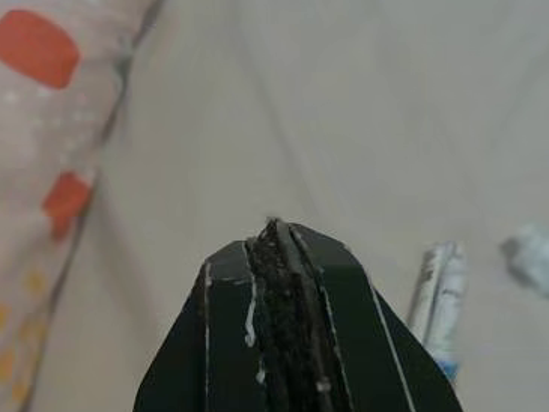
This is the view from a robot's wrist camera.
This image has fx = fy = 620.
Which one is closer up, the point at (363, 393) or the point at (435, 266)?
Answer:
point at (363, 393)
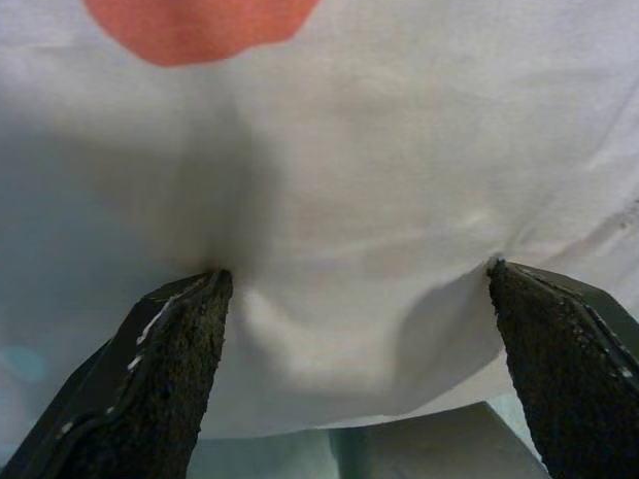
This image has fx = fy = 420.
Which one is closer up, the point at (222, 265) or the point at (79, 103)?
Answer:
point at (79, 103)
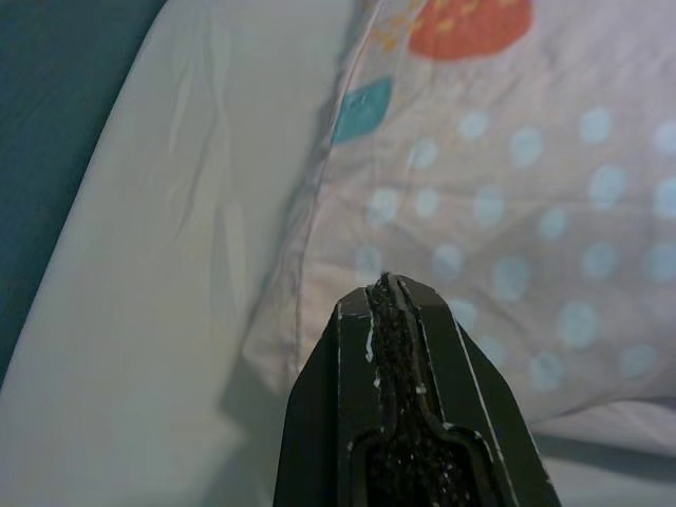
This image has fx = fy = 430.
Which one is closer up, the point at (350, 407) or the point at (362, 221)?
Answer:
point at (350, 407)
